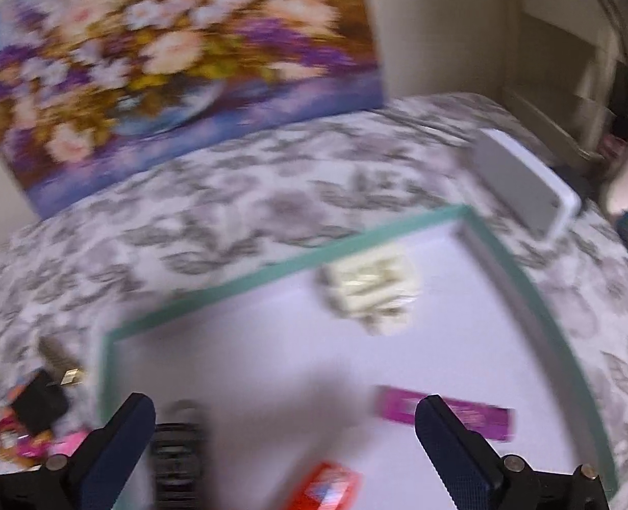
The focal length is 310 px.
the magenta box at (486, 421) camera distance: 13.5 cm
camera depth of the white flat box at (527, 184): 21.7 cm
point (120, 178)/the flower painting at (175, 62) farther from lens: point (120, 178)
